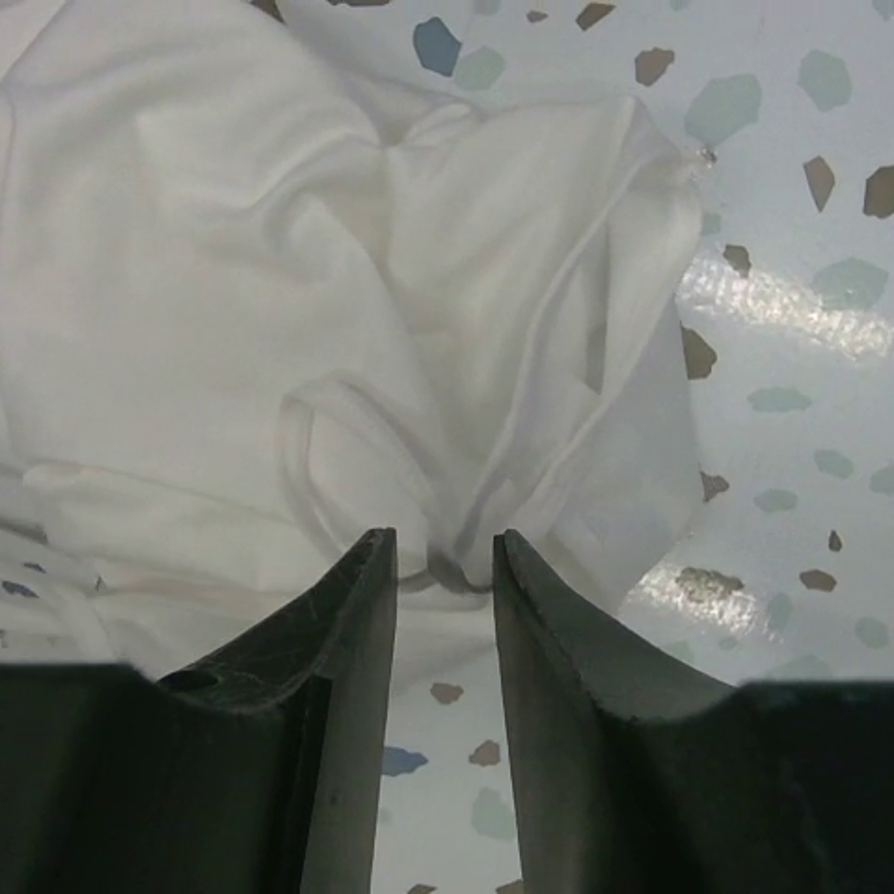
The estimated depth of the fabric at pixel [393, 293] from the camera is twenty centimetres.
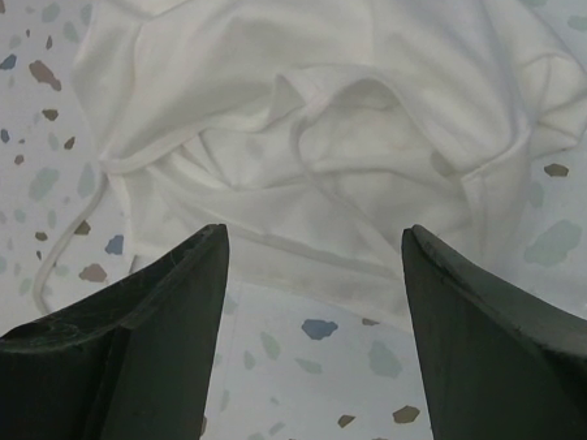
The estimated depth of the fabric at pixel [320, 103] from the camera is twenty-two centimetres.
